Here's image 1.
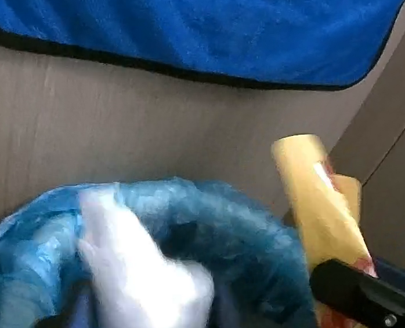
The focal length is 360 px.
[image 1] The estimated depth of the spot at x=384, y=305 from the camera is 12 cm.
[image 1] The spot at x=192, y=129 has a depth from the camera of 27 cm.
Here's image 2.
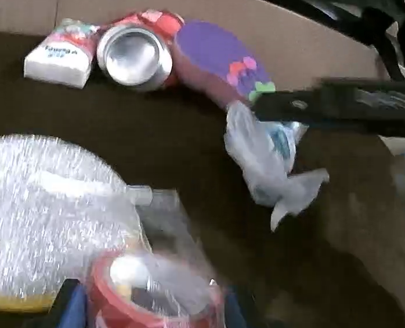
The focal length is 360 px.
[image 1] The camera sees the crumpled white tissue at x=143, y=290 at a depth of 9 cm.
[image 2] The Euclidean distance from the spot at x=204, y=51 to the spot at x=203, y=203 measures 14 cm.
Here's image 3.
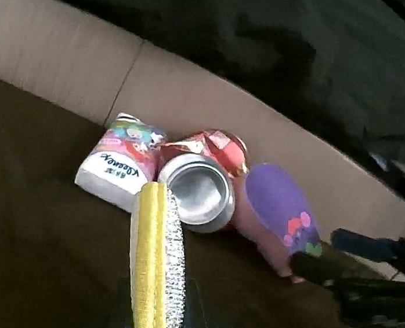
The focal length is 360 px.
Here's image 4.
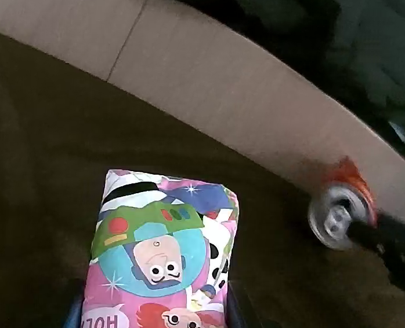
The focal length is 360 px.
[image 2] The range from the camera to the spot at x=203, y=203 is 22 cm.
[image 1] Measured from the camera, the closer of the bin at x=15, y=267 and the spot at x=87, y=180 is the bin at x=15, y=267.
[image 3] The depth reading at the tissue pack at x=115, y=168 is 26 cm.
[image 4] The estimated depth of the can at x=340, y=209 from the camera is 28 cm.
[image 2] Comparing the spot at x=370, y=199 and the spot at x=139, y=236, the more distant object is the spot at x=370, y=199.
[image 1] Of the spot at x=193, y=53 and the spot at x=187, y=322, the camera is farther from the spot at x=193, y=53.
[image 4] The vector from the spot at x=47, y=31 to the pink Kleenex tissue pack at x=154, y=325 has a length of 30 cm.
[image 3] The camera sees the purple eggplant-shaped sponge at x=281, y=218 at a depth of 29 cm.
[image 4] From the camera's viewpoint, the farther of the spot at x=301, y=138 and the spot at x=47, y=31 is the spot at x=301, y=138.
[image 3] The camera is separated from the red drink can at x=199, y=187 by 27 cm.
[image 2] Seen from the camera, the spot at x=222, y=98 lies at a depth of 31 cm.
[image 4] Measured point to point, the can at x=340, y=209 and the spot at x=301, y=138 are 9 cm apart.
